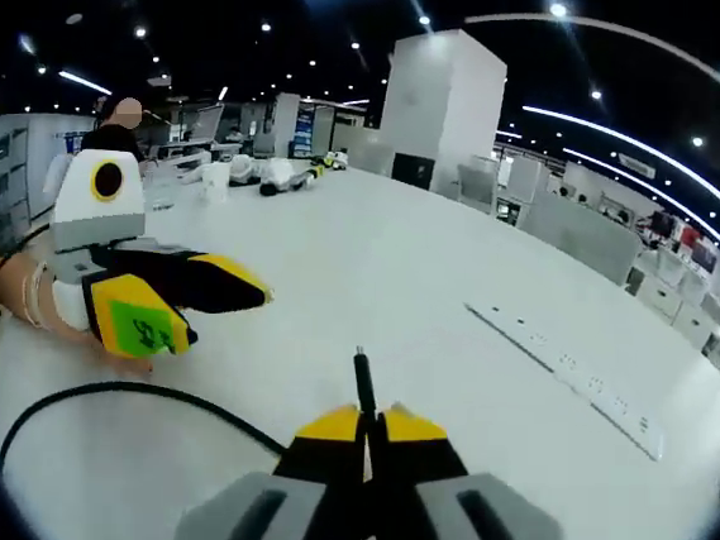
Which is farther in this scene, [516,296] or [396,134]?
[396,134]

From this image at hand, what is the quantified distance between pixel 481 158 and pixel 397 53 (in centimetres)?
185.1

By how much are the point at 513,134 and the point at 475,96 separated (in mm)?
3226

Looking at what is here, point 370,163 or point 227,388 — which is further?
point 370,163

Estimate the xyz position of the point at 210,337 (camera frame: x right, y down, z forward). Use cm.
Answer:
(-11.7, 5.1, 18.0)

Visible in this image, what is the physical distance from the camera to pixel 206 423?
11.7cm

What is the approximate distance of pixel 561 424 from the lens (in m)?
0.135

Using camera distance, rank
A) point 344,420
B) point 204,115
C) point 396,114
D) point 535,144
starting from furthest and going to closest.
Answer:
point 535,144
point 396,114
point 204,115
point 344,420

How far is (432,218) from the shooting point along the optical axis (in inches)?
24.48

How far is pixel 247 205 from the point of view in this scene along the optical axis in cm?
51.4

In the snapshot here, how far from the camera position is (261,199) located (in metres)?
0.570

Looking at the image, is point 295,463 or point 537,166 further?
point 537,166

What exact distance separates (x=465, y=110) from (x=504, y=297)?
113.02 inches

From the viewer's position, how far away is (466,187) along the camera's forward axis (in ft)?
7.493

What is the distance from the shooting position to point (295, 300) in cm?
24.3

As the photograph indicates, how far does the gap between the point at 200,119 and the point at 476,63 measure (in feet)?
9.106

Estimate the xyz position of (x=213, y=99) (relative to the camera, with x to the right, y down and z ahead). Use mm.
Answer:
(-3423, -3994, 4545)

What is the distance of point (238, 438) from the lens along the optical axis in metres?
0.115

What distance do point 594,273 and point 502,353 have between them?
590 mm

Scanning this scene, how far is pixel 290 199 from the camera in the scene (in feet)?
1.958

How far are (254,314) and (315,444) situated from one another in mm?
164

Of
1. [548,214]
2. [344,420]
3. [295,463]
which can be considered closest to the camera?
[295,463]

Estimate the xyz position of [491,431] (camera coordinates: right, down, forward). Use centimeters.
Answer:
(8.6, 10.6, 13.6)
